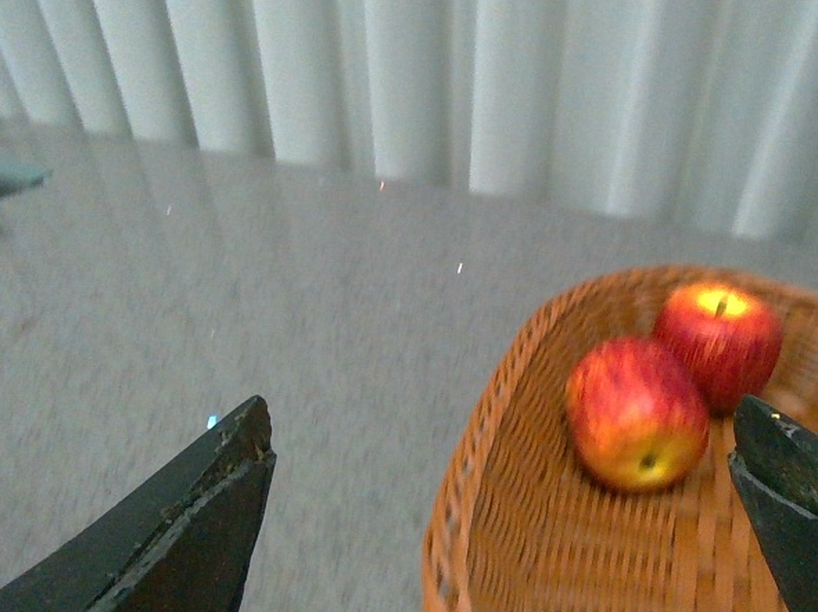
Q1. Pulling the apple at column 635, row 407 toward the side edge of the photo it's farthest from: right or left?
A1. Left

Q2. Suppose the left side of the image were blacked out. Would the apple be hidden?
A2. No

